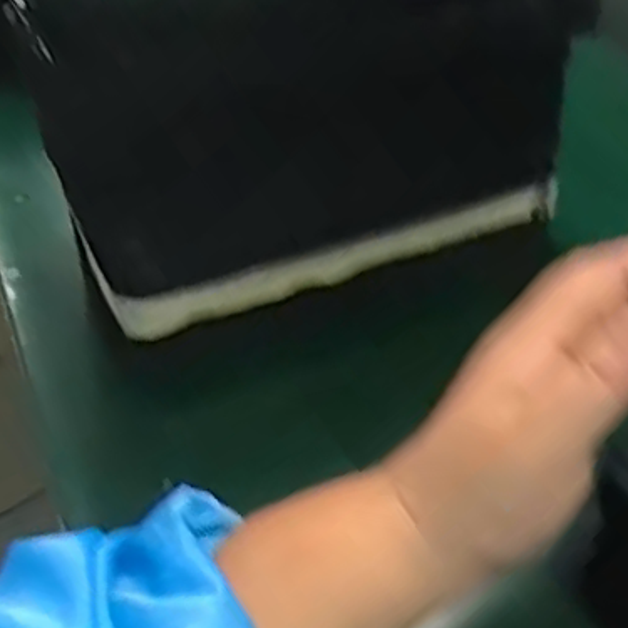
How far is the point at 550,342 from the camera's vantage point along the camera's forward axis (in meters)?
0.275

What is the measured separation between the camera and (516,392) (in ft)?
0.896

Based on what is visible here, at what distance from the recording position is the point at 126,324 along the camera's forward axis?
444 millimetres

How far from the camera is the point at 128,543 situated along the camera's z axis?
299mm

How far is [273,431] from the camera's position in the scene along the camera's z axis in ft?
1.701

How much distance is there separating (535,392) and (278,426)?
26.6cm

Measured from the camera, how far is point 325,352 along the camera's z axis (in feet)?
1.619

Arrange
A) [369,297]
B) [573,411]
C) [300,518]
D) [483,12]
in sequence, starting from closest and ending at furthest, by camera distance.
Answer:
[573,411] < [300,518] < [483,12] < [369,297]

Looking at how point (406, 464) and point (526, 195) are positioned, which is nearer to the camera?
point (406, 464)

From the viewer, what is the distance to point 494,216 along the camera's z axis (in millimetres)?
496

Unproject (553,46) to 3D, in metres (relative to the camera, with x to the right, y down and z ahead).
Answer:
(0.118, -0.132, 0.452)

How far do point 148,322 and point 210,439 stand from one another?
102 millimetres

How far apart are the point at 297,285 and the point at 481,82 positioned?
0.141 metres

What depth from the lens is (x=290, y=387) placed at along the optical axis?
1.637 ft

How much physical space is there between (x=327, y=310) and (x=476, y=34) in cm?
15.5

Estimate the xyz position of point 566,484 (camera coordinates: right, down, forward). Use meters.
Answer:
(0.073, 0.049, 0.262)

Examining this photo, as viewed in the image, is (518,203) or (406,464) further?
(518,203)

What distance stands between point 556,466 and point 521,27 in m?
0.260

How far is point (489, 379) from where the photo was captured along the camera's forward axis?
0.930ft

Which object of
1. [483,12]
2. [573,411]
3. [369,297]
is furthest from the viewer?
[369,297]

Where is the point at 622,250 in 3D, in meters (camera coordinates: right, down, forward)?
(0.101, -0.021, 0.299)

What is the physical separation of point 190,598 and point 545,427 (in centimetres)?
11.0
